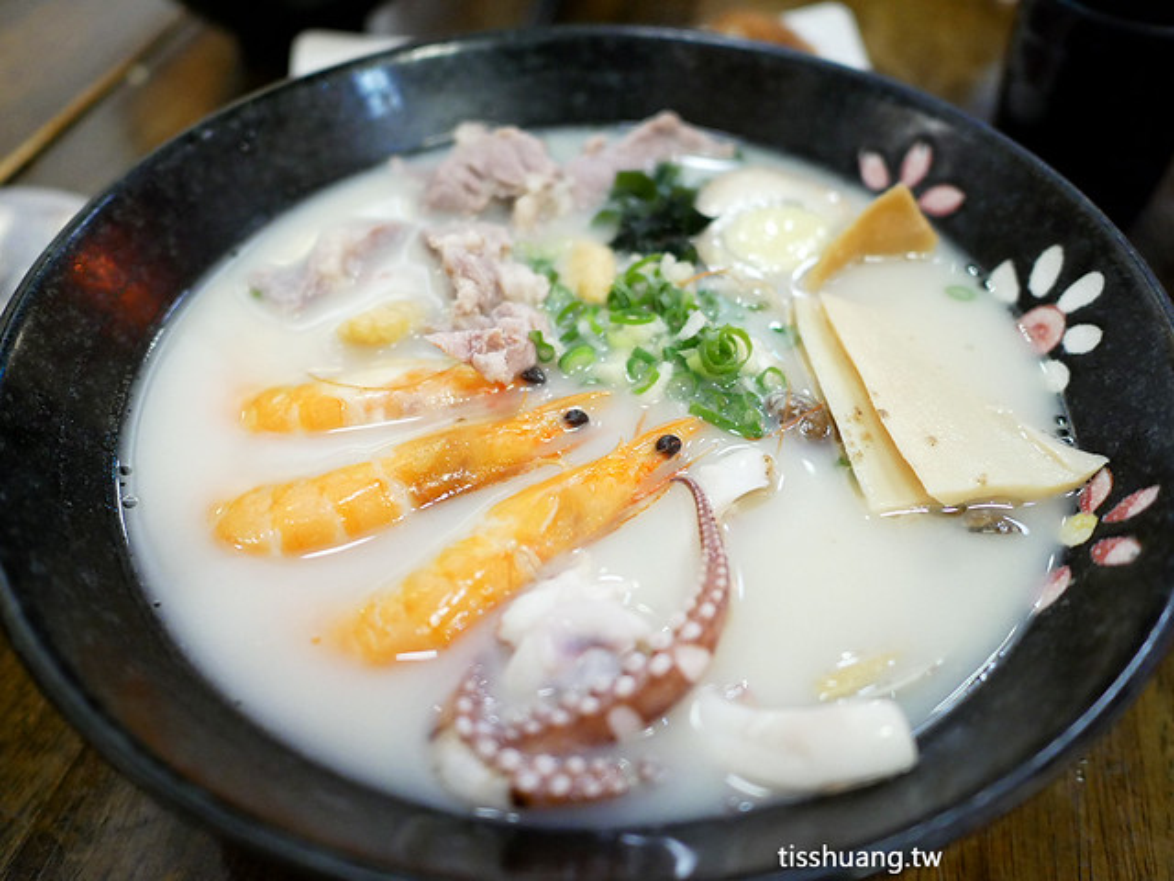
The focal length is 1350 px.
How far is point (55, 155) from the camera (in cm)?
37.4
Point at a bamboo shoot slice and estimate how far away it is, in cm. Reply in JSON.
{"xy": [951, 421], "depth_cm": 26.6}
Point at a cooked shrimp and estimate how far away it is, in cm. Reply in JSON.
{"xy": [397, 479], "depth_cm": 26.1}
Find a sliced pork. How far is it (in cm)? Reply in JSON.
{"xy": [639, 153], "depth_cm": 33.8}
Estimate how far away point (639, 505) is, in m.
0.26
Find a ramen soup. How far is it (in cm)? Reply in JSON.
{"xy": [595, 474], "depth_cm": 26.0}
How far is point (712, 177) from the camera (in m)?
0.34
